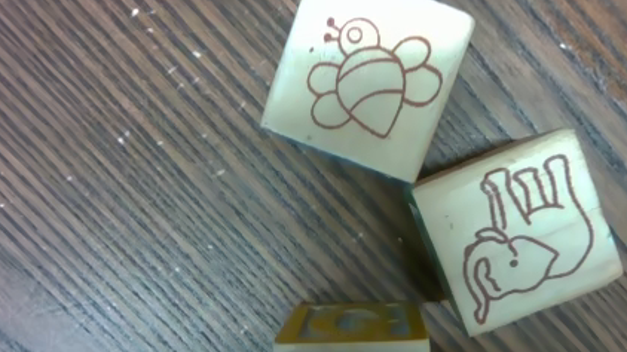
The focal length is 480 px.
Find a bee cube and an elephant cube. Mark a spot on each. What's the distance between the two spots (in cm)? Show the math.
Bee cube: at (378, 40), depth ≈ 8.2 cm
Elephant cube: at (507, 210), depth ≈ 8.5 cm
Offset in the image plane ≈ 3.7 cm
Depth offset = 8.5 − 8.2 = 0.3 cm
Total distance = √(offset in the image plane² + depth offset²) = √(3.7² + 0.3²) = 3.7 cm
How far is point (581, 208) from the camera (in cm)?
8.5
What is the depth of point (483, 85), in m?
0.111
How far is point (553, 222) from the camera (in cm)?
8.5
